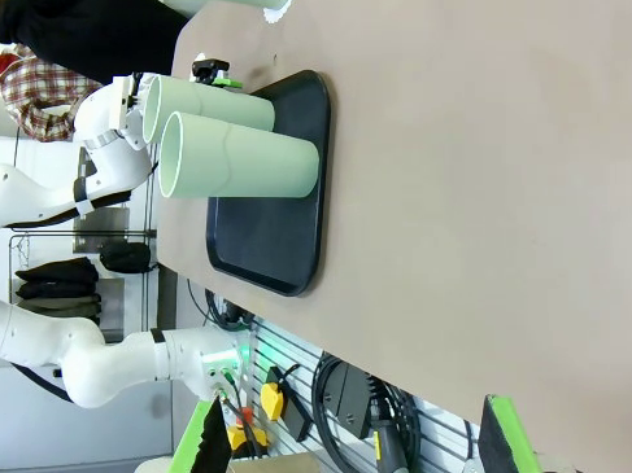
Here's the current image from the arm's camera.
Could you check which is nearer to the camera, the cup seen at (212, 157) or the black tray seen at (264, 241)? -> Looks like the cup.
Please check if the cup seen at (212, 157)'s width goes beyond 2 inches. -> Yes
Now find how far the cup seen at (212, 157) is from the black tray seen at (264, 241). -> It comes to 0.204 metres.
